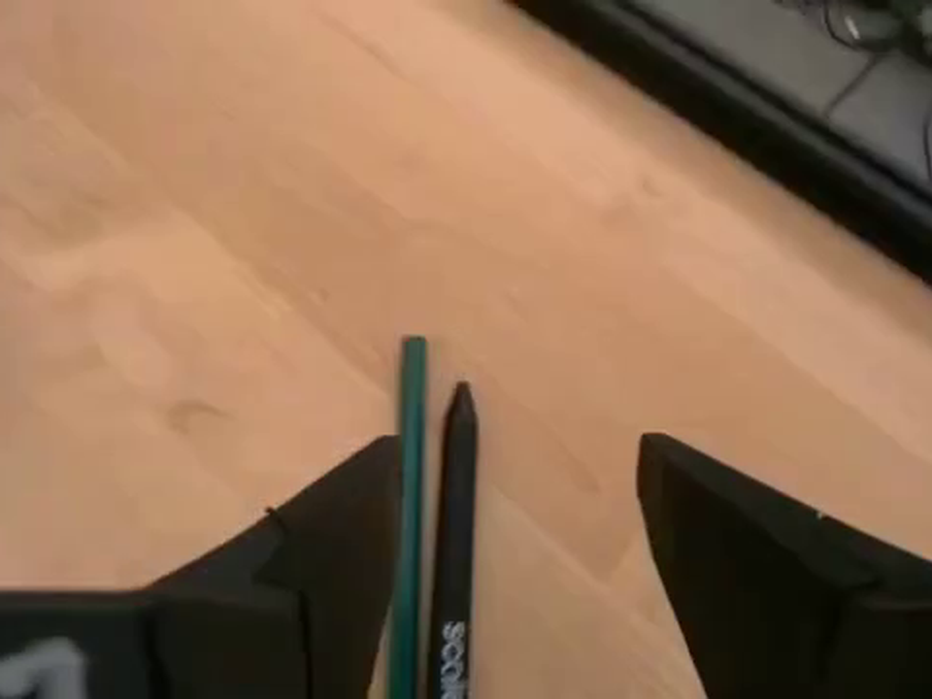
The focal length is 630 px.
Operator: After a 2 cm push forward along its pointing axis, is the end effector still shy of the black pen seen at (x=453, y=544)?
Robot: yes
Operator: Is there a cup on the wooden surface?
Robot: No, there is no cup in view.
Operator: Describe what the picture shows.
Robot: A black gripper is over a light wooden surface where a thin green stick and a black pen-like object lie side by side, with a black edge and a grey area in the top right corner.
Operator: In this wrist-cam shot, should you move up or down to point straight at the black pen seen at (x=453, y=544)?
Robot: down
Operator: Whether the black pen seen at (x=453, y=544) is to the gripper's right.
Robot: no
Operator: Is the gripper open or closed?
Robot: The gripper is open.
